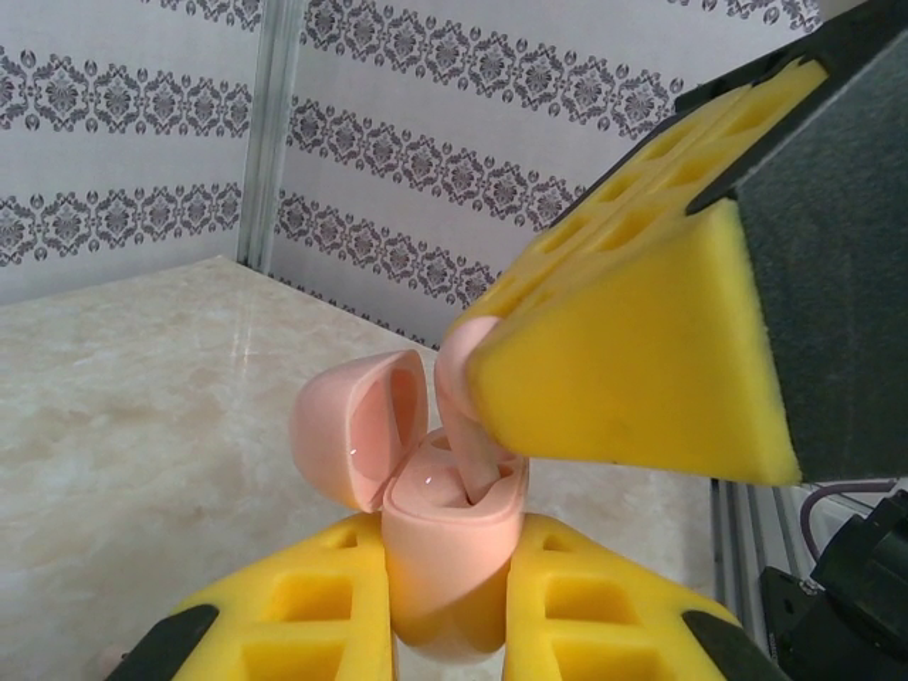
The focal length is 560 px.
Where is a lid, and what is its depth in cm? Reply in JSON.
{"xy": [361, 414], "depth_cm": 8.3}
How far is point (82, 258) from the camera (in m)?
0.627
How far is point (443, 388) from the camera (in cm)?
8.1
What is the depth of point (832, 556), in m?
0.346
